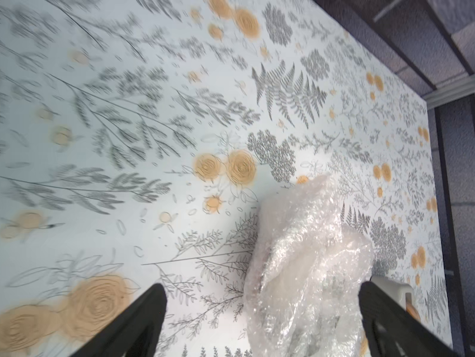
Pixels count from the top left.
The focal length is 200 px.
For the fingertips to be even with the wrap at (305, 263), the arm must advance 6.9 cm.
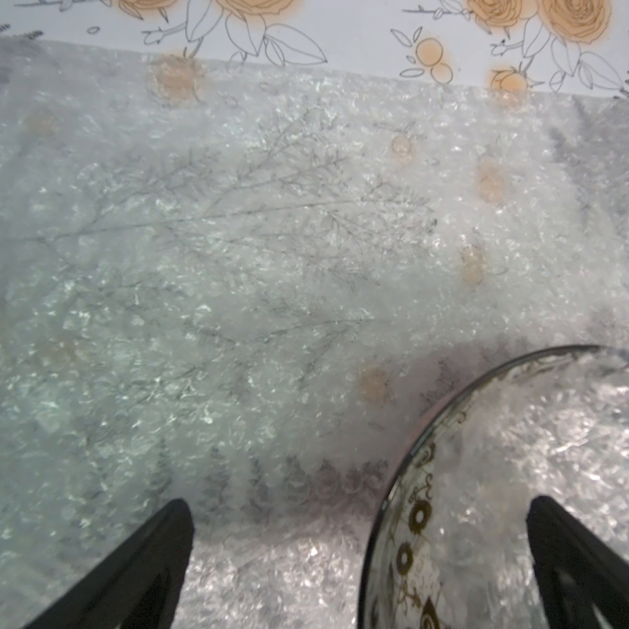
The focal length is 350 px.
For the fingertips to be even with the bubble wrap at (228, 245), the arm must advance 6.8 cm.
